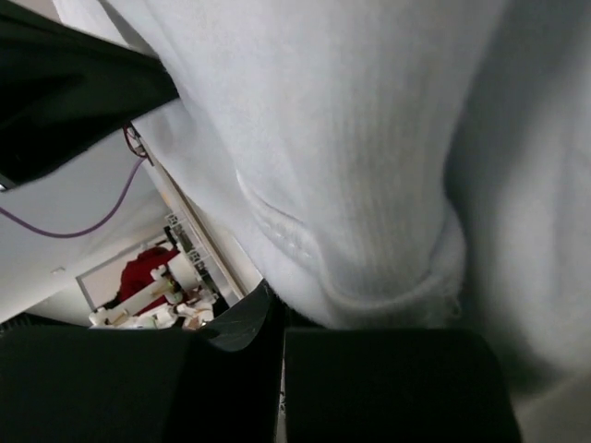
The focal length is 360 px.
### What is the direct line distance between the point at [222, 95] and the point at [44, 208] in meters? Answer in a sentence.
The actual distance between the point at [222, 95] and the point at [44, 208] is close to 2.910 m.

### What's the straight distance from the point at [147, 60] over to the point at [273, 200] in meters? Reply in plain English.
Straight-line distance, the point at [147, 60] to the point at [273, 200]: 0.093 m.

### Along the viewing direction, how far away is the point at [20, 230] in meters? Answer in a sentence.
The camera sees the point at [20, 230] at a depth of 2.393 m.

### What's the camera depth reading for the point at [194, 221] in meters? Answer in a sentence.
Relative to the camera, the point at [194, 221] sits at a depth of 0.418 m.

